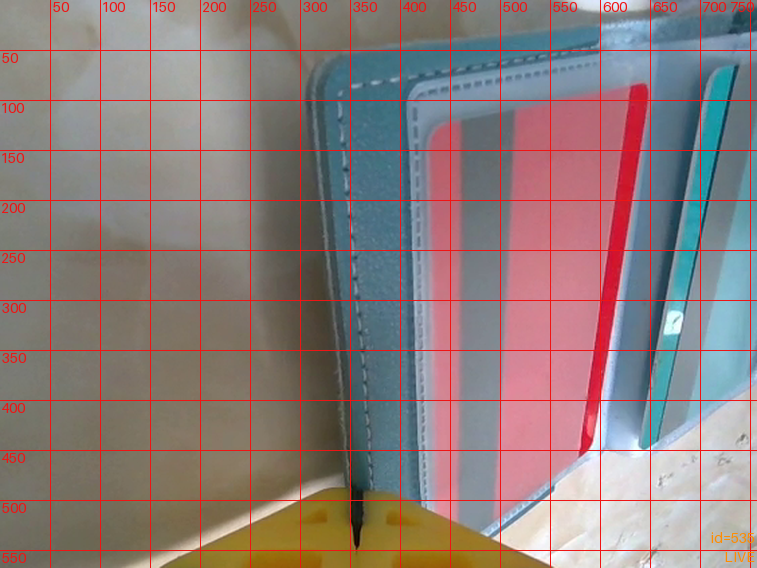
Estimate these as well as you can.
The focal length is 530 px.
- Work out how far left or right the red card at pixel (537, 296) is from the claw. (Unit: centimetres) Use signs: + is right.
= 3.2
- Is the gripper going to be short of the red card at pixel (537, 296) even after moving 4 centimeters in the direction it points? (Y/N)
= N
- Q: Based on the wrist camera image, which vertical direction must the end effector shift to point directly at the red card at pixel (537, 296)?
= up
